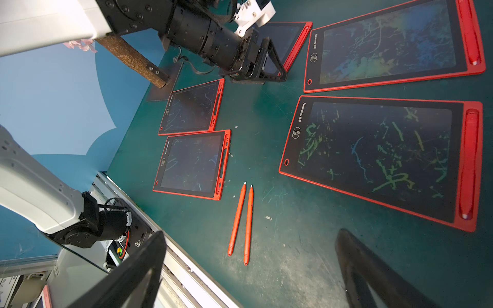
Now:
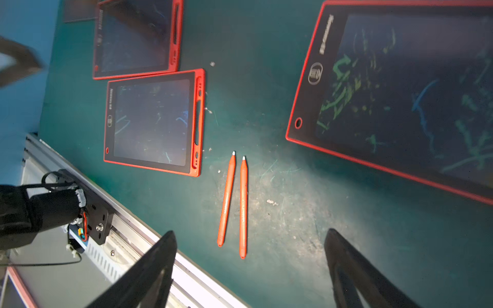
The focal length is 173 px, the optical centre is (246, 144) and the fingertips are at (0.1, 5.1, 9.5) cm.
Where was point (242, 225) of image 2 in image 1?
[247, 236]
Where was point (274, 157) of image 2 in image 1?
[271, 185]
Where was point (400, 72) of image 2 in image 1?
[343, 132]
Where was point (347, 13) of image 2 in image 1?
[312, 101]
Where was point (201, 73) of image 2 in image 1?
[228, 132]
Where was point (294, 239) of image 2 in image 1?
[284, 247]
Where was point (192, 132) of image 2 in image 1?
[218, 169]
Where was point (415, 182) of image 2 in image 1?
[359, 199]
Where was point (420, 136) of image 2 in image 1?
[358, 169]
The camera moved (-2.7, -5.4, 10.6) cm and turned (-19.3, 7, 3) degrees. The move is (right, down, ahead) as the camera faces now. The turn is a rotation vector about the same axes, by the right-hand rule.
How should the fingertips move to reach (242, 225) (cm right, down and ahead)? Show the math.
Same point in image 1: (247, 236)
Lens distortion: small
Corrected for the turn = (247, 236) rotated by (19.3, -7, -3) degrees = (230, 171)
Disparity in y = 171 - 225 = -54 px
Pixels from centre = 171 - 144 = 27 px
Depth = (focal length * move down - pixels from centre * move ahead) / disparity = (173 * (-5.4) - 27 * 10.6) / (-54) = (-934.2 - 286.2) / (-54) = -1220.4 / (-54) = 22.6 cm
Right of the camera ≈ -0.5 cm
Down from the camera ≈ 9.9 cm
Offset = (right, down, depth) - fingertips = (-0.5, 9.9, 22.6) - (0.1, 5.1, 9.5) = (-0.6, 4.8, 13.1) cm
Between the fingers? no
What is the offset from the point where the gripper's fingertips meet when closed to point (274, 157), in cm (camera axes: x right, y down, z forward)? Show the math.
Same point in image 1: (271, 185)
Lens distortion: small, but non-square pixels can throw off triangulation
Depth by eye ≈ 20.8 cm
Right of the camera = (x - centre x) * depth / focal length = (274 - 246) * 20.8 / 173 = 3.4 cm
Down from the camera = (y - centre y) * depth / focal length = (157 - 144) * 20.8 / 173 = 1.6 cm
Offset = (right, down, depth) - fingertips = (3.4, 1.6, 20.8) - (0.1, 5.1, 9.5) = (3.3, -3.5, 11.3) cm
Between the fingers? no
